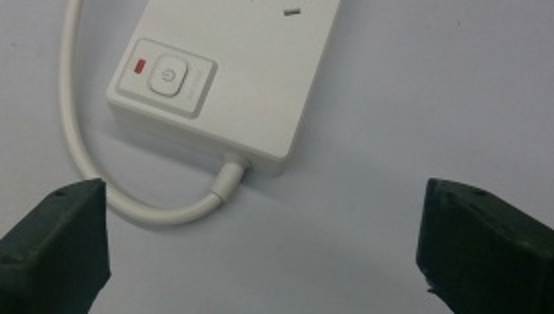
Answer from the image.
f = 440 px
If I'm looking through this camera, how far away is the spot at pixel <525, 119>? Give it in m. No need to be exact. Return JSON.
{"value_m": 0.23}

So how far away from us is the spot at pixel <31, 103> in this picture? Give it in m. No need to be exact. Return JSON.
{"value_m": 0.20}

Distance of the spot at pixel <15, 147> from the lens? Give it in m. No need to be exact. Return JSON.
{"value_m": 0.19}

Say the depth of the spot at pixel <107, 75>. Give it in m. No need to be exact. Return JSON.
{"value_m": 0.21}

